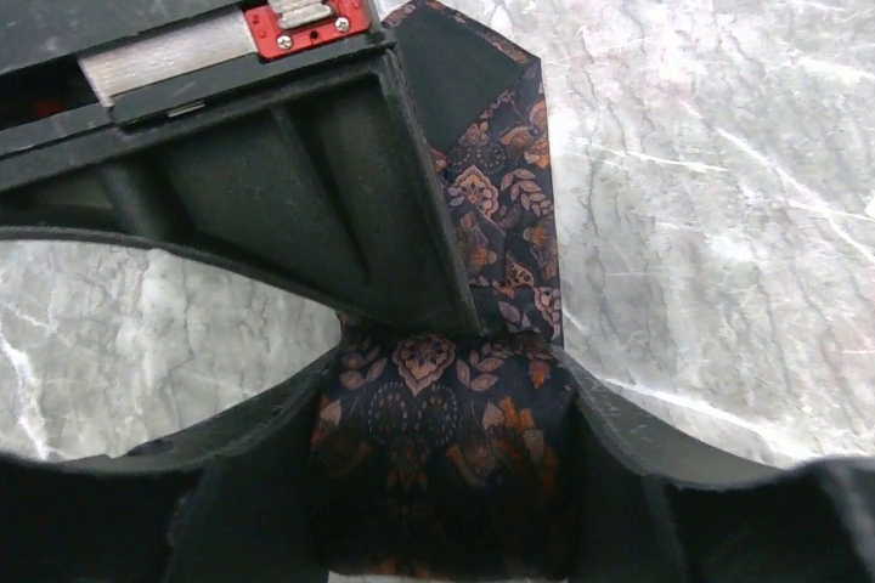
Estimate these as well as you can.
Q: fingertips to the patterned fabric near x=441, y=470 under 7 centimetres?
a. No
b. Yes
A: b. Yes
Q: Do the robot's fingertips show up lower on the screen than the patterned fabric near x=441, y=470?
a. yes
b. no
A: b. no
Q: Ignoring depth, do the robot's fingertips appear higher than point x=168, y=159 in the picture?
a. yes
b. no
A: b. no
